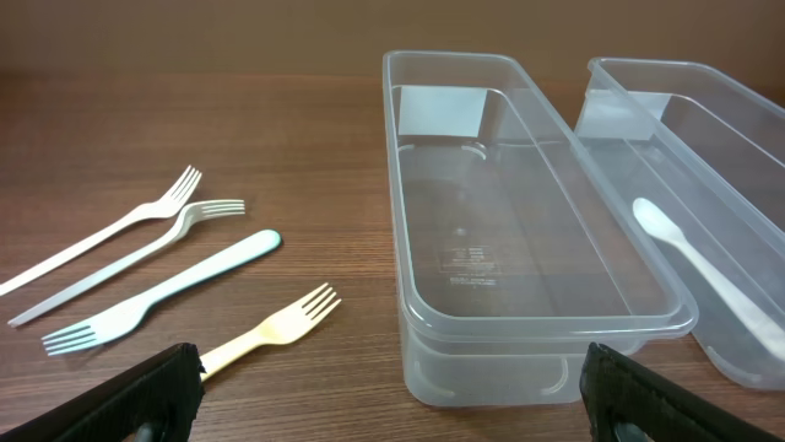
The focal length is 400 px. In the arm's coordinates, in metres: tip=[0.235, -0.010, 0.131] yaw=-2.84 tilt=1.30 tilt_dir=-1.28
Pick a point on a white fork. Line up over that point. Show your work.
White fork: pixel (162, 209)
Going straight down, the gripper lands: below the picture
Gap right in the picture: about -0.191 m
Gap up in the picture: about 0.210 m
Picture right, in the arm's axes = (cos(yaw), sin(yaw)) = (cos(-2.84), sin(-2.84)) = (-0.955, -0.297)
Picture up, in the arm's axes = (-sin(yaw), cos(yaw)) = (0.297, -0.955)
Move = gap right * picture right + gap up * picture up = -0.191 * (-0.955, -0.297) + 0.210 * (0.297, -0.955) = (0.245, -0.144) m
New position = tip + move = (0.235, -0.010) + (0.245, -0.144) = (0.480, -0.154) m
Length of the move = sqrt(0.245^2 + (-0.144)^2) = 0.284 m
Lined up before the move (within 0.02 m)? 0.284 >= 0.02, so no
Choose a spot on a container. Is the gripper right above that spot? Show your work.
Container: pixel (535, 275)
Going straight down, the gripper lands: below the picture
Gap right in the picture: about 0.120 m
Gap up in the picture: about 0.159 m
Picture right, in the arm's axes = (cos(yaw), sin(yaw)) = (cos(-2.84), sin(-2.84)) = (-0.955, -0.297)
Picture up, in the arm's axes = (-sin(yaw), cos(yaw)) = (0.297, -0.955)
Move = gap right * picture right + gap up * picture up = 0.120 * (-0.955, -0.297) + 0.159 * (0.297, -0.955) = (-0.067, -0.187) m
New position = tip + move = (0.235, -0.010) + (-0.067, -0.187) = (0.168, -0.197) m
Length of the move = sqrt((-0.067)^2 + (-0.187)^2) = 0.199 m
Lined up (within 0.02 m)? 0.199 >= 0.02, so no
